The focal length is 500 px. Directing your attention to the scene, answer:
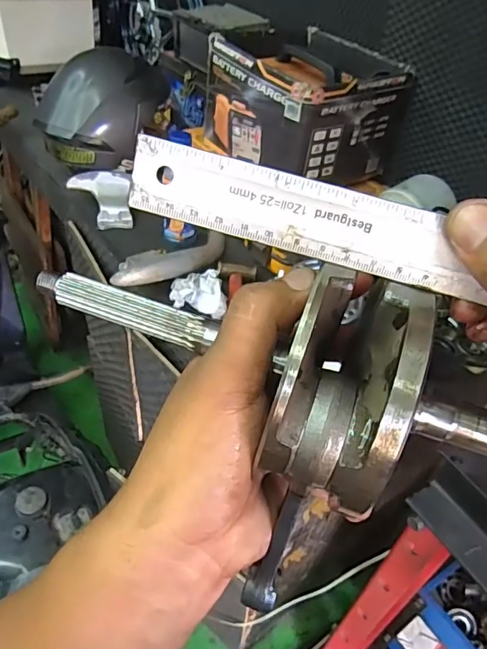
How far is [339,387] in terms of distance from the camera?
0.596 feet

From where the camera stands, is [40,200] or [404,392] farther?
[40,200]

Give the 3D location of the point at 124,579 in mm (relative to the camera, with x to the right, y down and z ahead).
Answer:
(-47, 100, 196)

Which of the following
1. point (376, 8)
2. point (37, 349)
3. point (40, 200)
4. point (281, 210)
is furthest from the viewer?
point (37, 349)

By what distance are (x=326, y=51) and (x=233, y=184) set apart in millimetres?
991

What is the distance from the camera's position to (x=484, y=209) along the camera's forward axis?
0.550 ft

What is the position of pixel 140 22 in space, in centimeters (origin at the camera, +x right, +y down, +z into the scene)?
(-29.6, -86.6, 142.7)

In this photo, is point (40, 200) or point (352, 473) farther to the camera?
point (40, 200)

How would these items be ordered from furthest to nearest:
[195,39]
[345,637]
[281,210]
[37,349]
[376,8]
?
1. [37,349]
2. [195,39]
3. [345,637]
4. [376,8]
5. [281,210]

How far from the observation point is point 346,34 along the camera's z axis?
3.228ft

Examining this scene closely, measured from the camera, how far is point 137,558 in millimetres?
193

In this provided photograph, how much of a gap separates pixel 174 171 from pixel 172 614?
18.0cm

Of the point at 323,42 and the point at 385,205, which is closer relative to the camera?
the point at 385,205

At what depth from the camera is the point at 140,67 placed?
1028 millimetres

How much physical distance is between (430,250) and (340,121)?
28.69 inches

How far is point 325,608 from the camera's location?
4.460 feet

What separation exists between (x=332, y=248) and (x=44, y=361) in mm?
1992

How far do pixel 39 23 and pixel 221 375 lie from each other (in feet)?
5.178

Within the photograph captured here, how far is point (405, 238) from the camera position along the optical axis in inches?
7.23

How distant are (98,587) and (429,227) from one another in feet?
0.628

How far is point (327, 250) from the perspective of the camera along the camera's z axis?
189 millimetres

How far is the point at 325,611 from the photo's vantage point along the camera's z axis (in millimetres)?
1355

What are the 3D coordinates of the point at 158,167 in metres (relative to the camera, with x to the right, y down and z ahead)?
(-0.032, -0.060, 0.189)
